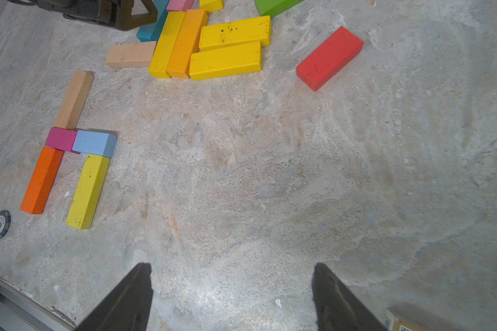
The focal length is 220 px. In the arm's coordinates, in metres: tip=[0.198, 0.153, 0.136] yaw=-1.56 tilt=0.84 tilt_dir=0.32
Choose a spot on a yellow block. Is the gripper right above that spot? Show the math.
Yellow block: at (96, 163)
Where the gripper would land: (273, 247)
Error right in the picture ≈ -0.224 m
Error up in the picture ≈ 0.090 m
Picture right, in the arm's axes = (cos(yaw), sin(yaw)) = (cos(-1.56), sin(-1.56)) = (0.011, -1.000)
Picture up, in the arm's axes = (-sin(yaw), cos(yaw)) = (1.000, 0.011)
Move = error right × picture right + error up × picture up = -0.224 × (0.011, -1.000) + 0.090 × (1.000, 0.011) = (0.088, 0.225) m
Target = tip + move = (0.198, 0.153) + (0.088, 0.225) = (0.286, 0.378) m
Length of the move = √(0.088² + 0.225²) = 0.242 m
Lined up (within 0.02 m)? 0.242 ≥ 0.02, so no
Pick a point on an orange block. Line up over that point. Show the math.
Orange block: at (40, 186)
Where the gripper would land: (273, 247)
Error right in the picture ≈ -0.323 m
Error up in the picture ≈ 0.066 m
Picture right, in the arm's axes = (cos(yaw), sin(yaw)) = (cos(-1.56), sin(-1.56)) = (0.011, -1.000)
Picture up, in the arm's axes = (-sin(yaw), cos(yaw)) = (1.000, 0.011)
Move = error right × picture right + error up × picture up = -0.323 × (0.011, -1.000) + 0.066 × (1.000, 0.011) = (0.062, 0.324) m
Target = tip + move = (0.198, 0.153) + (0.062, 0.324) = (0.260, 0.477) m
Length of the move = √(0.062² + 0.324²) = 0.330 m
Lined up before moving (within 0.02 m)? 0.330 ≥ 0.02, so no
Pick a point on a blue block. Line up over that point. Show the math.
Blue block: at (150, 31)
Where the gripper would land: (273, 247)
Error right in the picture ≈ -0.159 m
Error up in the picture ≈ 0.271 m
Picture right, in the arm's axes = (cos(yaw), sin(yaw)) = (cos(-1.56), sin(-1.56)) = (0.011, -1.000)
Picture up, in the arm's axes = (-sin(yaw), cos(yaw)) = (1.000, 0.011)
Move = error right × picture right + error up × picture up = -0.159 × (0.011, -1.000) + 0.271 × (1.000, 0.011) = (0.269, 0.162) m
Target = tip + move = (0.198, 0.153) + (0.269, 0.162) = (0.467, 0.315) m
Length of the move = √(0.269² + 0.162²) = 0.314 m
Lined up before moving (within 0.02 m)? 0.314 ≥ 0.02, so no
